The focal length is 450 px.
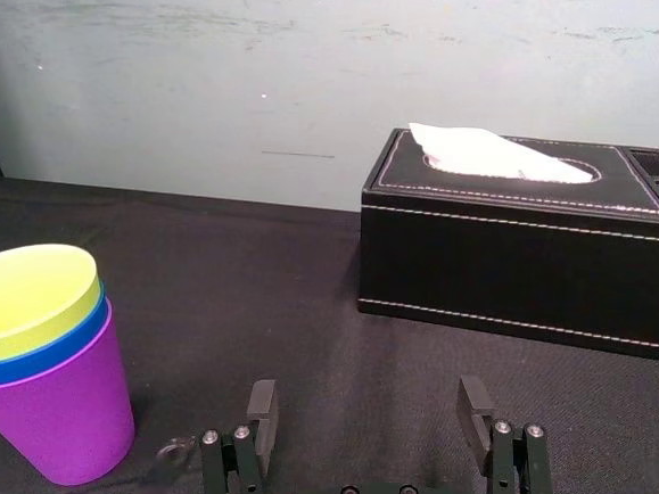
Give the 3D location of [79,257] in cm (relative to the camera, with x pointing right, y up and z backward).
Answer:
(-11.0, -0.5, -19.8)

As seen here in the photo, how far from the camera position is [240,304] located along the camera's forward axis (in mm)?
330

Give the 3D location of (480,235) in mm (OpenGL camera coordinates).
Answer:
(89, 7, -263)

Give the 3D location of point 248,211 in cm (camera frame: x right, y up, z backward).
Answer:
(-8.1, 3.6, -45.3)

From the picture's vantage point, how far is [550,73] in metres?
0.56

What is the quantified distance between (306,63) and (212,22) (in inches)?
5.84

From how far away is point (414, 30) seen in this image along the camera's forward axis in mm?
578

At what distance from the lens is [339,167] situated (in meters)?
0.71

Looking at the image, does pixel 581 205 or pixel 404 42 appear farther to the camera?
pixel 404 42

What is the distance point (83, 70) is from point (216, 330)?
0.65m

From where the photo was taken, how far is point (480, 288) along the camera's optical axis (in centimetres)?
28.3

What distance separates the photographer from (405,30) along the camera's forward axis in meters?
0.58

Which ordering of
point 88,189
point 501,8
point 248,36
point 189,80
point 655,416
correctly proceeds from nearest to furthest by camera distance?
point 655,416, point 88,189, point 501,8, point 248,36, point 189,80

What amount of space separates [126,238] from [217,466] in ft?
1.04

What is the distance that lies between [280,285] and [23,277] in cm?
17.7

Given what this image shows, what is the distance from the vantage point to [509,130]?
2.004 feet

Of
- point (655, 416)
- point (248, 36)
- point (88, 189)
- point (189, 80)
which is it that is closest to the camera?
point (655, 416)

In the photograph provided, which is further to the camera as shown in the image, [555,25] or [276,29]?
[276,29]

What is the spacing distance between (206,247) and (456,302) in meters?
0.22

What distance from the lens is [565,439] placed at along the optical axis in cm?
23.0

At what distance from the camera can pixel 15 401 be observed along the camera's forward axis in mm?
169

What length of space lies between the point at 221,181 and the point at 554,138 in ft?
1.73

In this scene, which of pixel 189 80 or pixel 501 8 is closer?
pixel 501 8
